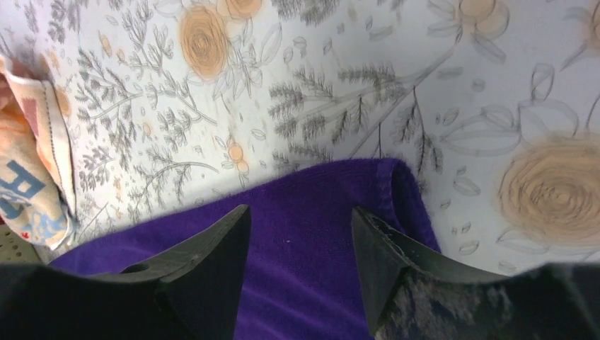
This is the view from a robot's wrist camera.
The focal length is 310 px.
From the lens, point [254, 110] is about 0.17m away.
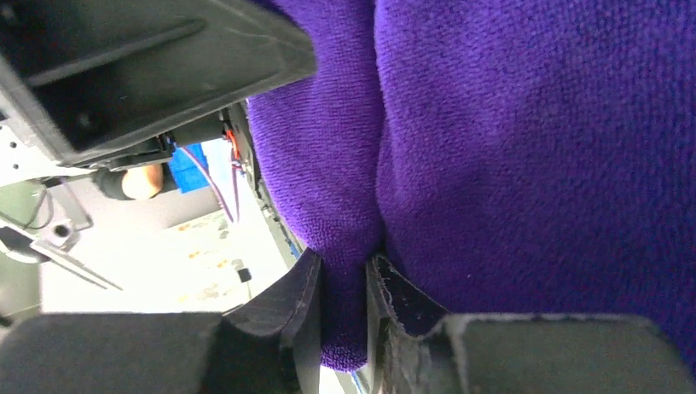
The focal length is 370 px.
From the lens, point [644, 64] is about 0.06m away.
